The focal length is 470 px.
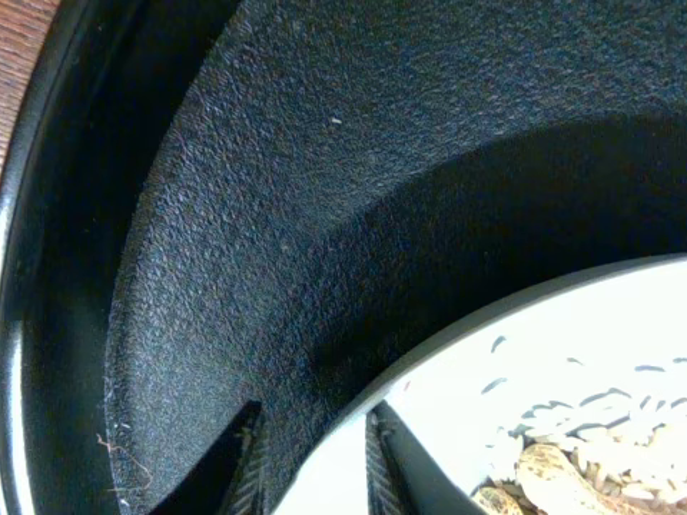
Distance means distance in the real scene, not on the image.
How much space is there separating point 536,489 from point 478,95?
0.082 m

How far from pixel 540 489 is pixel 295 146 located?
87 millimetres

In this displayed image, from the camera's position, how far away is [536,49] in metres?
0.083

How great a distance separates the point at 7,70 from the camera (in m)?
0.089

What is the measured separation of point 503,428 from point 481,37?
77 millimetres

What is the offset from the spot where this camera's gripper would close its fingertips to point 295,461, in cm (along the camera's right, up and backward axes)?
(-0.5, -1.2, -1.0)

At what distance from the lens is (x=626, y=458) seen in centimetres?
10.0

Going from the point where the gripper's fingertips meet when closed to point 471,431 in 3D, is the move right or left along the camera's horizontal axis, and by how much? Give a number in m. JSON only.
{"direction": "right", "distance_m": 0.033}

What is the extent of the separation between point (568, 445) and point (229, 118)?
0.097m

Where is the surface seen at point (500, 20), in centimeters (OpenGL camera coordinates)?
(2.8, 4.2, -8.4)

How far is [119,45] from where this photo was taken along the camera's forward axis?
79 millimetres

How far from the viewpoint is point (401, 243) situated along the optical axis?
0.305 ft

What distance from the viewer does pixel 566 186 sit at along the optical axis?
9.1cm

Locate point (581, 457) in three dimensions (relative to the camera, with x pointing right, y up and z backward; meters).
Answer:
(0.051, -0.043, -0.101)

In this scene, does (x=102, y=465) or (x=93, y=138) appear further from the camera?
(x=102, y=465)

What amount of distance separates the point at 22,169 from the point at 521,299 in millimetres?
99

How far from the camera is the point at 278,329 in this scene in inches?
3.83

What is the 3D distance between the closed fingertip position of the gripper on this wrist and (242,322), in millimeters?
26

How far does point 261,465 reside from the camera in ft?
0.273

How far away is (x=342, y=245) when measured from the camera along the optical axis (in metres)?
0.093

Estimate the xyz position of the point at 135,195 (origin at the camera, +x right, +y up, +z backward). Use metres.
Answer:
(-0.040, 0.012, -0.088)

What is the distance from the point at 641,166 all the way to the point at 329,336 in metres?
0.069
